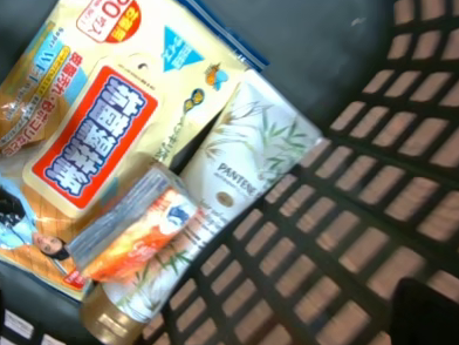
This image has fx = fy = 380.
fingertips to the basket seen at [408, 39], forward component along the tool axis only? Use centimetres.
20.9 cm more.

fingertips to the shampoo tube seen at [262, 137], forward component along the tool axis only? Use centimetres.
17.7 cm more.

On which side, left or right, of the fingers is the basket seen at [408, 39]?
From what I can see, right.

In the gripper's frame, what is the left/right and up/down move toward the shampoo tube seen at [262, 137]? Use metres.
Shift 0.051 m right and 0.028 m down.

